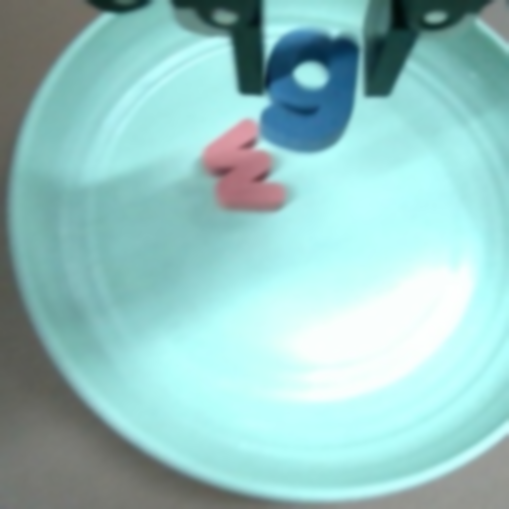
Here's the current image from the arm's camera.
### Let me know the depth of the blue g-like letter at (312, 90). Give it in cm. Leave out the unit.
15.4

